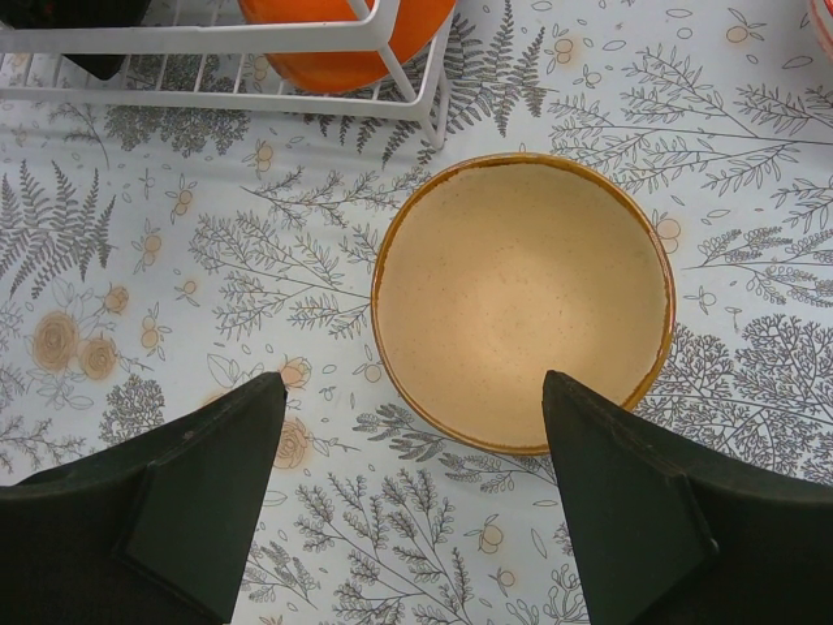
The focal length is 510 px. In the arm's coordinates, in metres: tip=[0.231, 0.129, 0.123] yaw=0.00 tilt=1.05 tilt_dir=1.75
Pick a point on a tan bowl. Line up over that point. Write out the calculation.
Tan bowl: pixel (478, 266)
Spot straight below the gripper: (457, 387)
Error right in the picture ≈ 0.008 m
Error up in the picture ≈ 0.052 m
Picture right, in the arm's axes = (cos(yaw), sin(yaw)) = (cos(0.00), sin(0.00)) = (1.000, 0.000)
Picture up, in the arm's axes = (-sin(yaw), cos(yaw)) = (0.000, 1.000)
Move = error right * picture right + error up * picture up = 0.008 * (1.000, 0.000) + 0.052 * (0.000, 1.000) = (0.008, 0.052) m
Target = tip + move = (0.231, 0.129) + (0.008, 0.052) = (0.239, 0.181) m
Length of the move = sqrt(0.008^2 + 0.052^2) = 0.053 m
Lined up before moving (within 0.02 m)? 0.053 >= 0.02, so no
